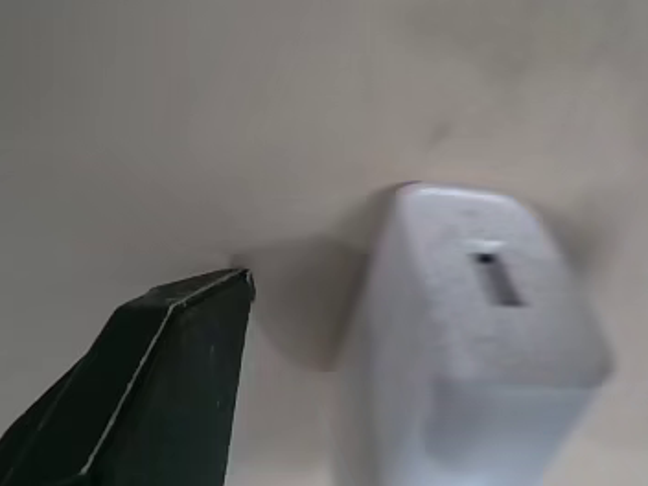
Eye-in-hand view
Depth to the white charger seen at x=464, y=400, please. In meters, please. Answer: 0.087m
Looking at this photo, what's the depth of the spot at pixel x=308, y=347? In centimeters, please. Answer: 12.6cm
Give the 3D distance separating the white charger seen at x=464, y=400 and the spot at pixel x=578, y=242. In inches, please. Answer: 1.8in
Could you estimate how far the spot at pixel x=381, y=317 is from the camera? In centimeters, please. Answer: 10.7cm
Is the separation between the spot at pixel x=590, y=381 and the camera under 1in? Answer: no
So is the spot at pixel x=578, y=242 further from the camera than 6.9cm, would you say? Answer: yes
